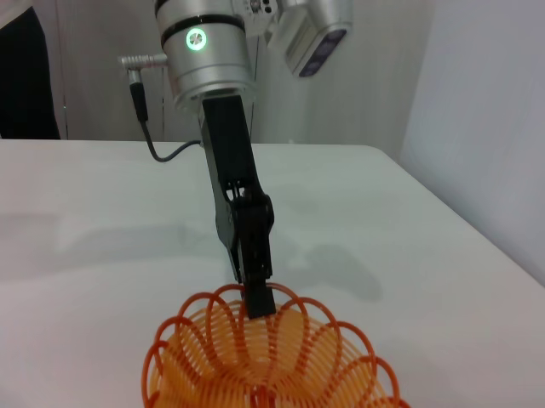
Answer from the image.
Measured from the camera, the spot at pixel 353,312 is 48.1 cm away.
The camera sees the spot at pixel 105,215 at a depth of 56.6 cm.
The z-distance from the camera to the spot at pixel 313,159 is 80.5 cm.
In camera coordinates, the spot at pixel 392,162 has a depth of 84.2 cm.
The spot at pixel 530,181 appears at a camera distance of 60.5 cm.
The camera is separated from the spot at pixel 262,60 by 178.5 cm.
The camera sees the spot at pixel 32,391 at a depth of 35.2 cm.
